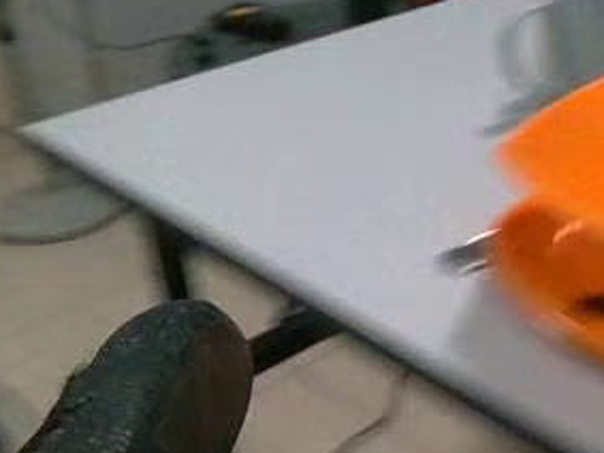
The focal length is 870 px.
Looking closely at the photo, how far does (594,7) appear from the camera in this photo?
0.48 m

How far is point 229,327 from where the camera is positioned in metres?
0.10

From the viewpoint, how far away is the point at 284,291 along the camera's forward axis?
1.312 ft

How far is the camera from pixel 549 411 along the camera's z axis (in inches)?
11.47

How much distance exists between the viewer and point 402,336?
346 mm

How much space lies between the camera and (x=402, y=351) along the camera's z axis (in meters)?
0.34

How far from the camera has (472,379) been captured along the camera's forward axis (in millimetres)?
314

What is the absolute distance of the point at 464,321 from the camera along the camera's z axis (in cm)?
34.7
